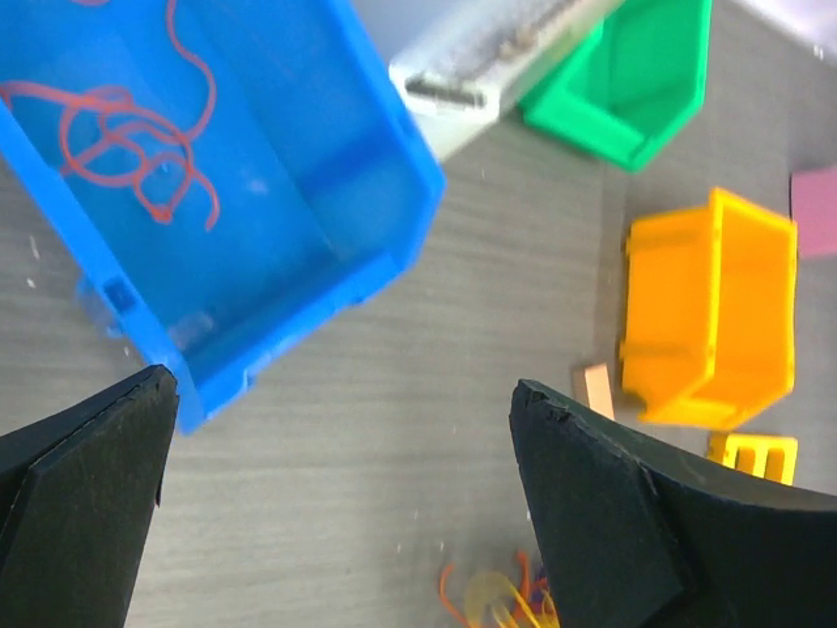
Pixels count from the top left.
Q: What's the sideways correction so the jaws line up with the green bin @ column 655, row 85?
1: 242 mm left 2: 242 mm right
A: 2: 242 mm right
Q: The orange bin @ column 709, row 343: still ahead of the fingertips after they advance 300 mm in the direction they face?
1: Yes 2: No
A: 2: No
Q: How close are the fingertips to the small wooden block @ column 590, row 378, distance-wise?
1: 347 mm 2: 203 mm
A: 1: 347 mm
Q: left or right of the jaws: the blue bin @ column 319, row 169
1: right 2: left
A: 2: left
Q: Compute the distance along the gripper's forward axis from the finger tips to the blue bin @ column 319, row 169.
1: 89 mm 2: 356 mm 3: 178 mm 4: 713 mm
A: 3: 178 mm
Q: What is the forward (approach-axis) distance from the jaw tips to the green bin @ column 655, row 85?
1: 627 mm 2: 339 mm
A: 2: 339 mm
Q: Which way is the orange bin @ column 709, row 343 from the gripper, left or right?
1: right 2: left
A: 1: right
